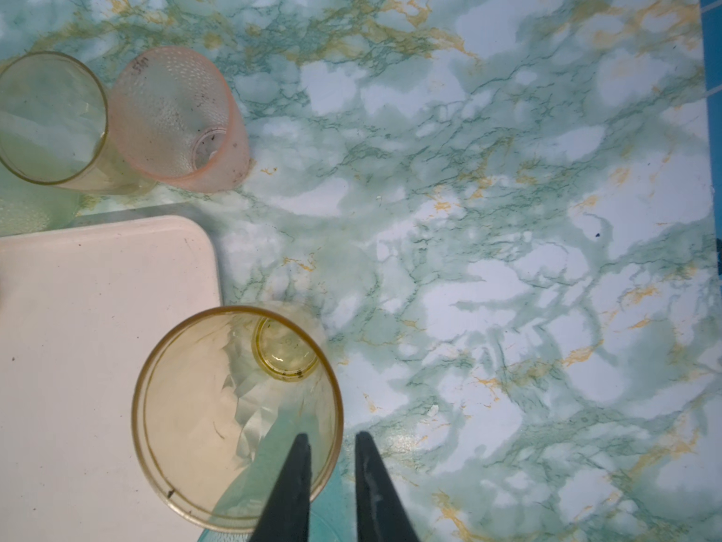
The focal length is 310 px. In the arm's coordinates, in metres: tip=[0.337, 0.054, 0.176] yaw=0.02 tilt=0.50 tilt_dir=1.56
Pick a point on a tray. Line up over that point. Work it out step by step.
Tray: pixel (25, 480)
Where the gripper would land: (321, 345)
Error right in the image ~ -0.248 m
Error up in the image ~ -0.106 m
Image right, in the arm's axes = (cos(yaw), sin(yaw)) = (cos(0.02), sin(0.02)) = (1.000, 0.020)
Image up, in the arm's axes = (-sin(yaw), cos(yaw)) = (-0.020, 1.000)
Move = error right * image right + error up * image up = -0.248 * (1.000, 0.020) + (-0.106) * (-0.020, 1.000) = (-0.246, -0.111) m
Goal = tip + move = (0.337, 0.054) + (-0.246, -0.111) = (0.091, -0.057) m
Length of the move = sqrt((-0.246)**2 + (-0.111)**2) = 0.270 m
Lined up already (within 0.02 m)? 0.270 >= 0.02, so no
